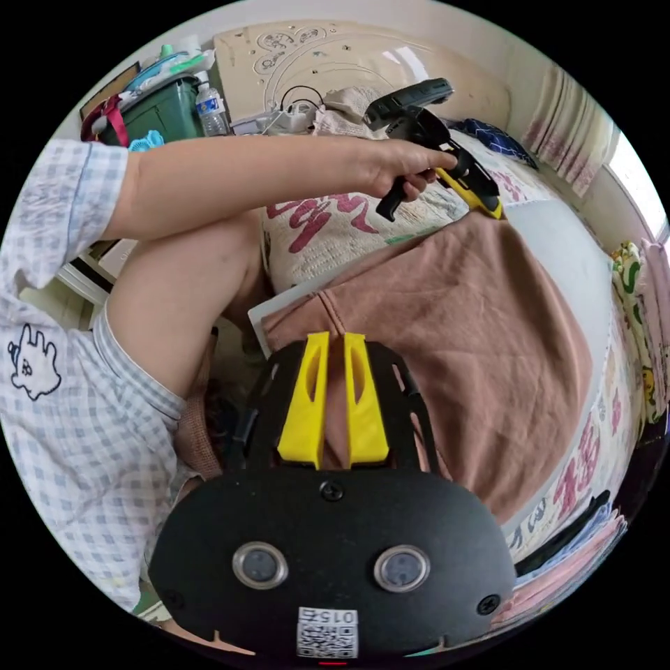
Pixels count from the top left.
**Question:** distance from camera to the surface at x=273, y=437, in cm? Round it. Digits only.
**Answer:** 7

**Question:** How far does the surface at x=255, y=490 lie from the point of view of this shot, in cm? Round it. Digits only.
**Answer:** 4

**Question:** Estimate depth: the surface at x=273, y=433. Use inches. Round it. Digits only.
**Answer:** 3

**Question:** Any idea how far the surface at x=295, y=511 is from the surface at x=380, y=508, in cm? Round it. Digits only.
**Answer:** 2

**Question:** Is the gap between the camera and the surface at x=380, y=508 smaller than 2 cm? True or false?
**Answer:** False.

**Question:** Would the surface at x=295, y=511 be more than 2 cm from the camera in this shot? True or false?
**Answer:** True.

